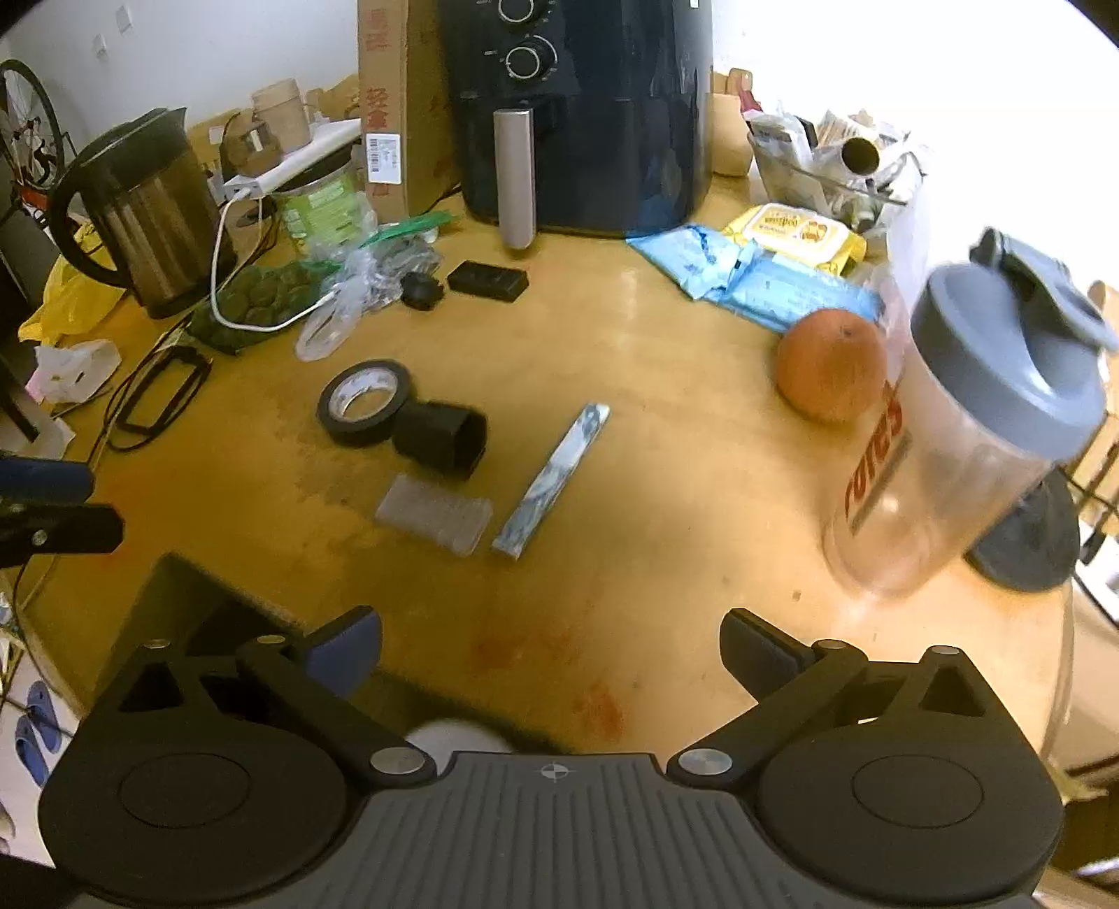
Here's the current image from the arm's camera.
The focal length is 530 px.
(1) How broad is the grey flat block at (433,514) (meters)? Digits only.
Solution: 0.03
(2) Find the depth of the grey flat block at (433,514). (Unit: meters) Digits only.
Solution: 0.31
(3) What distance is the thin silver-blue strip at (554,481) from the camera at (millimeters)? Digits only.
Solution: 308
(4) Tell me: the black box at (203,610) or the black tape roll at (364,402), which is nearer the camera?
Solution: black box
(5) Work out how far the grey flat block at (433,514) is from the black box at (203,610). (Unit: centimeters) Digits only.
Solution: 15
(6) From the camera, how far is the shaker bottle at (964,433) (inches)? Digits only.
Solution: 6
